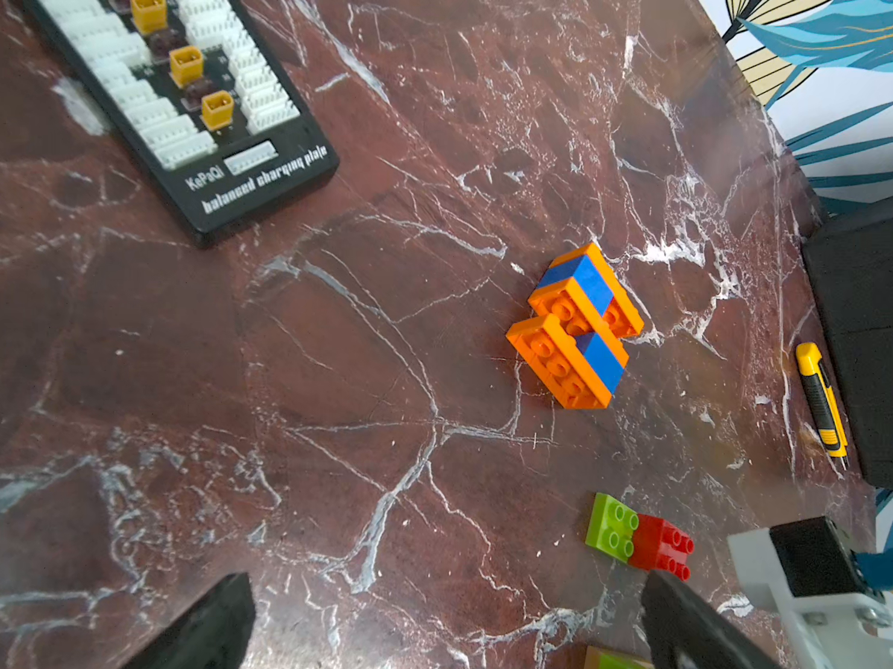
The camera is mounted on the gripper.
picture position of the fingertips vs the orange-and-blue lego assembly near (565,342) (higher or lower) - Lower
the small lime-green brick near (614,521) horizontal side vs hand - Right
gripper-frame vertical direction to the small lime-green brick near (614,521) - Down
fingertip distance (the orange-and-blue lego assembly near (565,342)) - 15cm
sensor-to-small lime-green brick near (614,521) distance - 26cm
